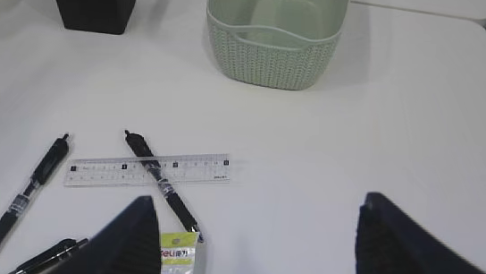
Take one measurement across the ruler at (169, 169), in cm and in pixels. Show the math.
Actual span ≈ 15.9 cm
Edges: (66, 173), (229, 167)
Span in pixels = √((229 - 66)² + (173 - 167)²) = 163 px
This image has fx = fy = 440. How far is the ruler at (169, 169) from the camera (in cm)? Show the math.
Depth = focal length · actual span / span in pixels = 440 · 15.9 / 163 = 42.9 cm
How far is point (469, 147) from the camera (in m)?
0.49
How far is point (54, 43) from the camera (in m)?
0.54
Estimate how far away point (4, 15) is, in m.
0.57
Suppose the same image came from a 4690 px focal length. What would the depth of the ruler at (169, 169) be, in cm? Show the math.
Depth = focal length · actual span / span in pixels = 4690 · 15.9 / 163 = 457.5 cm
